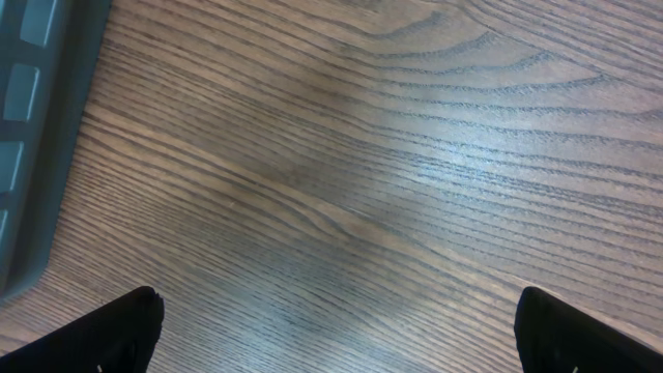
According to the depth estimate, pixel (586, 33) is 7.0 inches from the camera.
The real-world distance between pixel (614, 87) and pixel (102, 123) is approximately 11.7 inches.
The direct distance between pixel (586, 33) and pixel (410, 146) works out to 4.3 inches.
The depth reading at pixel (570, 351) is 2.8 inches.
